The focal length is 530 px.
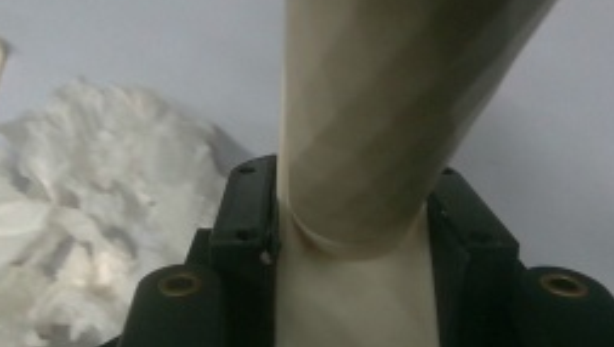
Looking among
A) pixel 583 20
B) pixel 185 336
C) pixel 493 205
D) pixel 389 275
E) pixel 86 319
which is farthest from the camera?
pixel 583 20

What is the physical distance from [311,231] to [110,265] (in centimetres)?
11.0

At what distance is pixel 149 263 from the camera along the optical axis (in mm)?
162

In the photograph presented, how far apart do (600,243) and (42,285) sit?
0.18 m

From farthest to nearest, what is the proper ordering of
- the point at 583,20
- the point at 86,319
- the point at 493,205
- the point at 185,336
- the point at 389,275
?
the point at 583,20
the point at 493,205
the point at 86,319
the point at 389,275
the point at 185,336

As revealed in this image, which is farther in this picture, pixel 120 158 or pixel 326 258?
pixel 120 158

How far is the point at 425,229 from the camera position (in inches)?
3.57

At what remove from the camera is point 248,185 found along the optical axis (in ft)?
0.32

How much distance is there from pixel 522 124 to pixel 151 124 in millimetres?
132

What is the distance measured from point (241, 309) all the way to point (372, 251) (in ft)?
0.07

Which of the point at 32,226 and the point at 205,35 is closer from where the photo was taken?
the point at 32,226

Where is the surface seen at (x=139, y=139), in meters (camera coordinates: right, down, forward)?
(-0.053, -0.011, 0.163)

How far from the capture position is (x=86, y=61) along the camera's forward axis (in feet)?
0.73

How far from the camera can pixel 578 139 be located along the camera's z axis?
0.630ft

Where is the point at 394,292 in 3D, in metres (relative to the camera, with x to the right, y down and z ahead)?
(0.014, 0.019, 0.084)

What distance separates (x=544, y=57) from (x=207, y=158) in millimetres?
138

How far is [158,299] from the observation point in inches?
2.77

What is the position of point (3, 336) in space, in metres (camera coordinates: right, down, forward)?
(-0.087, 0.046, 0.146)

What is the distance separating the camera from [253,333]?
0.08 meters

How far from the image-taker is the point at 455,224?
0.08 metres

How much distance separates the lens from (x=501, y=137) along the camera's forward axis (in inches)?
7.66

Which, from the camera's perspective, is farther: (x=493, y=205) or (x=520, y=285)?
(x=493, y=205)
